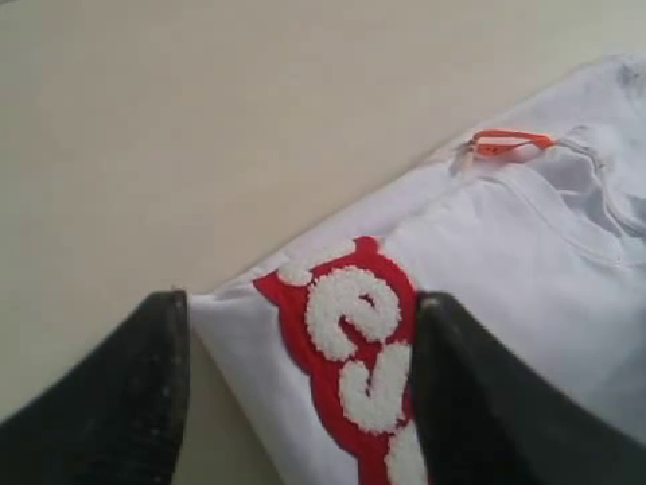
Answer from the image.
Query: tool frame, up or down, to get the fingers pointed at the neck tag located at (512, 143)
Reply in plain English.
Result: In the tool frame, pointing straight at the neck tag located at (512, 143) requires the gripper to move down.
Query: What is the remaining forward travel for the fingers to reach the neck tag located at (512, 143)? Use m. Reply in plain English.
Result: In the gripper's forward direction, the gap from the tips to the neck tag located at (512, 143) measures 0.288 meters.
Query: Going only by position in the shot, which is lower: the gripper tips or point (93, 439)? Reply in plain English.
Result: Point (93, 439) is lower in the shot.
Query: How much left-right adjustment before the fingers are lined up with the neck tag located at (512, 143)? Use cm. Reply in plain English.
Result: Measured left/right from the fingertips, the neck tag located at (512, 143) sits 13.1 centimeters right.
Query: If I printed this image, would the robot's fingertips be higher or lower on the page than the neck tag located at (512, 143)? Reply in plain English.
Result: In the image, the robot's fingertips appear lower than the neck tag located at (512, 143).
